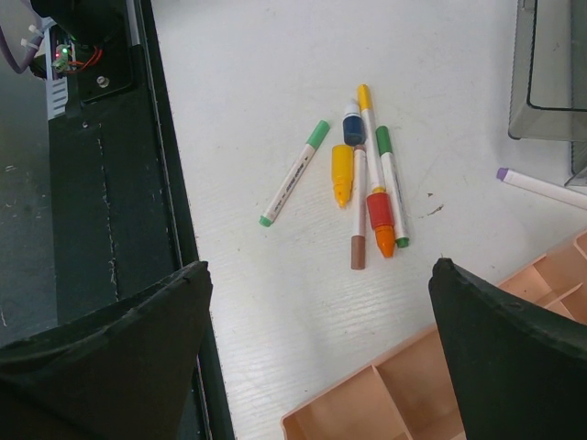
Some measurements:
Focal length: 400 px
The side offset from the fingertips to the yellow marker at <343, 150> works out to 0.020 m right.
Looking down the gripper's axis, the fingertips are behind the green-ended pen at <321, 130> by 0.249 m.
The picture puts the yellow marker at <343, 150> at a depth of 0.382 m.
